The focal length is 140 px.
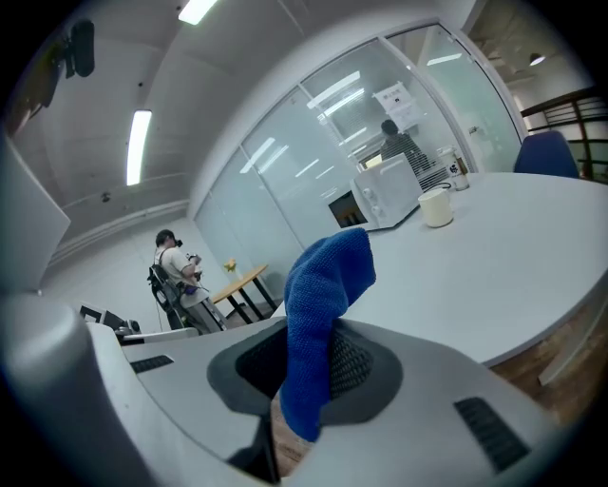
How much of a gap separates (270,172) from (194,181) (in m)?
1.926

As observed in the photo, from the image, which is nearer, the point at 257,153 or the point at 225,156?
the point at 257,153

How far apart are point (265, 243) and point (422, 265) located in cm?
206.7

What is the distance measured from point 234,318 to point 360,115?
12.534 ft

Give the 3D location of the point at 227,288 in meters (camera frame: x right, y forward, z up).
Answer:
(-1.048, 1.712, -0.567)

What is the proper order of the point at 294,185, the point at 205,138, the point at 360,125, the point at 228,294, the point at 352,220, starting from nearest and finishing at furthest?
the point at 352,220 < the point at 360,125 < the point at 228,294 < the point at 294,185 < the point at 205,138

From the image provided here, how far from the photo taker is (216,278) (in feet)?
9.251

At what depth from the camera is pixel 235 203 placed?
2.095 meters

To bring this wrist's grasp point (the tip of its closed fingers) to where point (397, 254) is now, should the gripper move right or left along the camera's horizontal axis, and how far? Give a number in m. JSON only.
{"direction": "right", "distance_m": 0.247}

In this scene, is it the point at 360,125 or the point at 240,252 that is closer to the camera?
the point at 360,125

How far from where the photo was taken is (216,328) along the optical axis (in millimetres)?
1153

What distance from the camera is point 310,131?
1332 mm

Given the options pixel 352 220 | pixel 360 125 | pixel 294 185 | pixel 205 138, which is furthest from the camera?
pixel 205 138

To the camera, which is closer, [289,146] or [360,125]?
[360,125]

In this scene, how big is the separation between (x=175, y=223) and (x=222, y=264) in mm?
1465

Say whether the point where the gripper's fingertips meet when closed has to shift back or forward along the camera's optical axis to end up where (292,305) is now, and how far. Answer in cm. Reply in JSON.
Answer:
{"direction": "back", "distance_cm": 2.8}

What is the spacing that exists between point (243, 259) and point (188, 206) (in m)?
1.922

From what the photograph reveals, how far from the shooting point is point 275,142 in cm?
151.9

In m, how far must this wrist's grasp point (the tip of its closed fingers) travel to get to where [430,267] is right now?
0.274

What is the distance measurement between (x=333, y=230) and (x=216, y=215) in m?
2.164

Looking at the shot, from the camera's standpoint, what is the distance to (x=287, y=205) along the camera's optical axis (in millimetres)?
1768

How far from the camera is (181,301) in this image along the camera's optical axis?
1025mm

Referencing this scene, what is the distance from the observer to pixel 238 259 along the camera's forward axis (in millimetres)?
2529

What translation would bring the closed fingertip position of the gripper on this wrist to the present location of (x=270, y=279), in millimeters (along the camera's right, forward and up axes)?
(-624, 2271, -520)

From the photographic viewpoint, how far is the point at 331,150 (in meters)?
1.337

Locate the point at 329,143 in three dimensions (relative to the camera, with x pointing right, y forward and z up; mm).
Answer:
(229, 1315, 1073)

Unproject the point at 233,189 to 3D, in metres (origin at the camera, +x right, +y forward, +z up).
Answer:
(-1.153, 2.018, 0.869)
